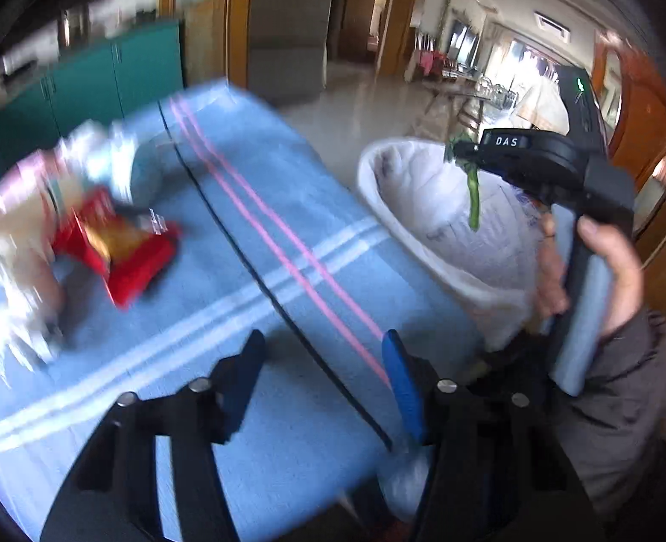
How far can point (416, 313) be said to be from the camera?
154 mm

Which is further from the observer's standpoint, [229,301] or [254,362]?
[229,301]

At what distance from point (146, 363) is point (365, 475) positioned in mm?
126

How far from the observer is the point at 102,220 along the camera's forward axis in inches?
4.90

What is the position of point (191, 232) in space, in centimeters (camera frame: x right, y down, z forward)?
(-10.1, -2.7, 16.7)

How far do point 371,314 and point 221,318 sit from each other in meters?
0.085

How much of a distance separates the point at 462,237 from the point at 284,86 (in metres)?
1.821

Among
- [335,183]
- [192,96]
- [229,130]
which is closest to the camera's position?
[335,183]

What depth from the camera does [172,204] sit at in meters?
0.183

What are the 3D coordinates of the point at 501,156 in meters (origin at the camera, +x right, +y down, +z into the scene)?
(0.145, -0.097, 0.175)

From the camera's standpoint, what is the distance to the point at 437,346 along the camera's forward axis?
142mm

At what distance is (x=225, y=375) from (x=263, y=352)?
0.037 meters

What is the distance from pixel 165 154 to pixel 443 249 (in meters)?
0.437

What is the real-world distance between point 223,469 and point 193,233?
15.1 cm

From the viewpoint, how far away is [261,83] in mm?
1413

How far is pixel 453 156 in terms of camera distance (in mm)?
233

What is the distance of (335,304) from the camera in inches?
5.89

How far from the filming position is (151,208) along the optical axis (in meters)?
0.178

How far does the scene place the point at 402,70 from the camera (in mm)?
3131

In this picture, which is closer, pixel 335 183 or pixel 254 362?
pixel 254 362

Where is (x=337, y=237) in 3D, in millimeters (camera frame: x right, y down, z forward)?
(3, -23, 182)

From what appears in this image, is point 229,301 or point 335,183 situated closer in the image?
point 229,301

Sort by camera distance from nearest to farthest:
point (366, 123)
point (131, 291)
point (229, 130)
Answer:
point (131, 291) < point (229, 130) < point (366, 123)
